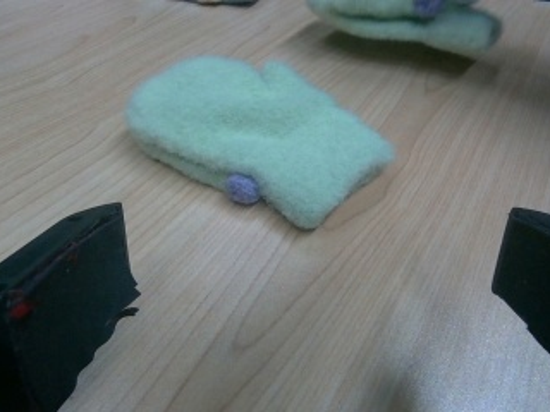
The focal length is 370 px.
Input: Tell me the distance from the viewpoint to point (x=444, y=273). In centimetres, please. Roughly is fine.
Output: around 14 centimetres
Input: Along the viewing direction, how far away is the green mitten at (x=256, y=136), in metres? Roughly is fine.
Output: around 0.16 metres
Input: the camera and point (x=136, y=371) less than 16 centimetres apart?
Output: yep
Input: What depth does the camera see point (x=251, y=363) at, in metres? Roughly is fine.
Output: around 0.11 metres
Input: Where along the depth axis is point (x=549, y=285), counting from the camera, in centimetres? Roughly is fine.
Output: around 7 centimetres
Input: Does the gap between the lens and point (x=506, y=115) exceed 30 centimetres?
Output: nope
